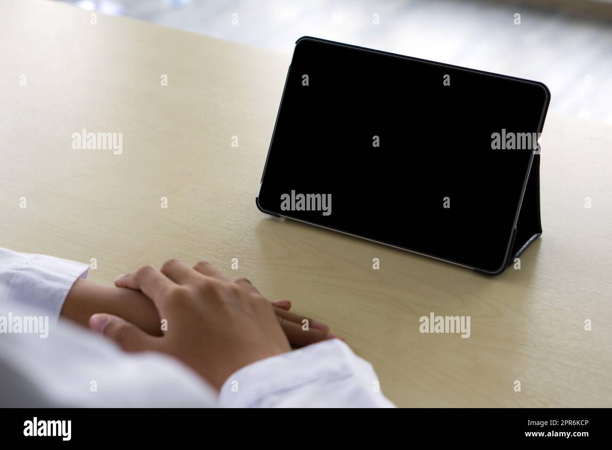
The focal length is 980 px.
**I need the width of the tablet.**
9.2 inches

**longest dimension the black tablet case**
10.1 inches

